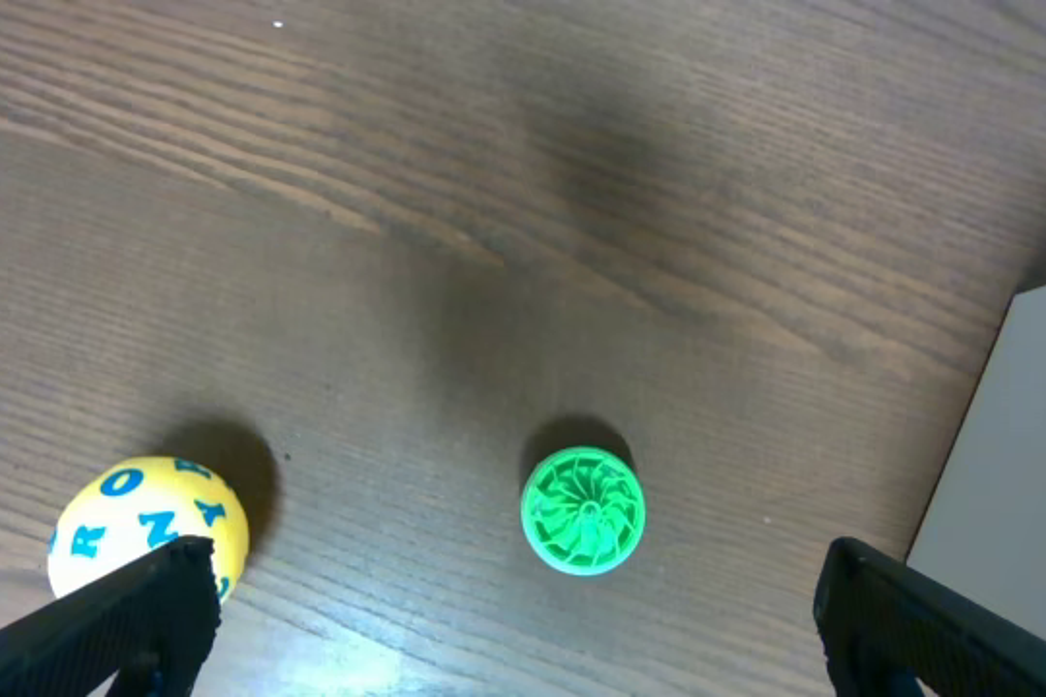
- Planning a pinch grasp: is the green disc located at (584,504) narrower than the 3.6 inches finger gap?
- Yes
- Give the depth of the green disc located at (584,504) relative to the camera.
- Maybe 25.7 centimeters.
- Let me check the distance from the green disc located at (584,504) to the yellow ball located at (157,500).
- Best guess: 15.9 centimeters.
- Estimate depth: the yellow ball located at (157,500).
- Close to 21.9 centimeters.
